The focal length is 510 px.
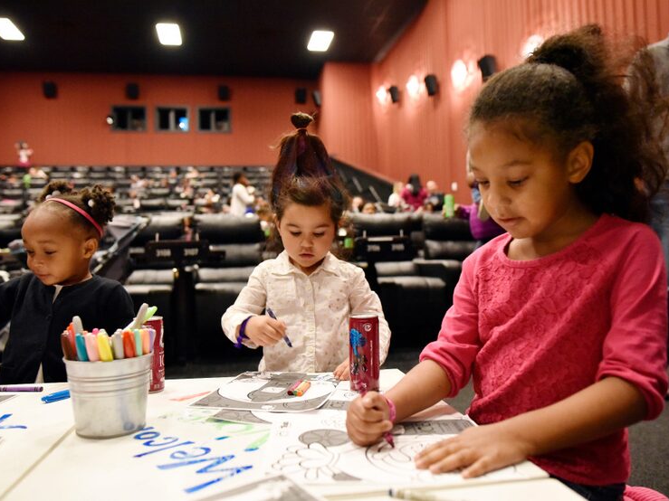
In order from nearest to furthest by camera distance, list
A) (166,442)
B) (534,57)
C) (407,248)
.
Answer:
1. (166,442)
2. (534,57)
3. (407,248)

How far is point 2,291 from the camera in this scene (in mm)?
1324

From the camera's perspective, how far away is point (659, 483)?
1.57 m

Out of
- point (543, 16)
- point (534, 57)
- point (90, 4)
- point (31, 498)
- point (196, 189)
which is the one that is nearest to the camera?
point (31, 498)

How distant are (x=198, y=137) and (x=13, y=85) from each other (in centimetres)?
504

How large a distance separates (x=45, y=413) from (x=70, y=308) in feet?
1.75

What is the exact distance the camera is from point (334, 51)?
40.0 ft

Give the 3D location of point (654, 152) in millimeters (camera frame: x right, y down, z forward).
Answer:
(501, -154, 808)

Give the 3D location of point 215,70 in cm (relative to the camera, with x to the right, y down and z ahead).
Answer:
(-323, -491, 1375)

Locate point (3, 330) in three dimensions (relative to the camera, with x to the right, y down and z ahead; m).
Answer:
(-1.77, 0.43, 2.67)

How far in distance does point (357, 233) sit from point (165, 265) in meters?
1.54

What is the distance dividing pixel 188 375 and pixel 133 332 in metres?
2.43

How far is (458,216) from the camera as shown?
424 cm

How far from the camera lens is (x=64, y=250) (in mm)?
1267

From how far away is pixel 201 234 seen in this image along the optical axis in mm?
3859

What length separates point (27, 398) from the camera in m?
0.89

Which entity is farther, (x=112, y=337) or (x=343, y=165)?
(x=343, y=165)

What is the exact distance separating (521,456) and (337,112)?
13301mm

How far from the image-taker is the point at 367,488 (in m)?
0.52

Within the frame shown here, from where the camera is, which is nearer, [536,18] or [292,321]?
[292,321]

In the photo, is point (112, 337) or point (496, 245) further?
point (496, 245)

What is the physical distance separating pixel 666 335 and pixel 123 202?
895cm

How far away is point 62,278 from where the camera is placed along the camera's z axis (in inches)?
50.5
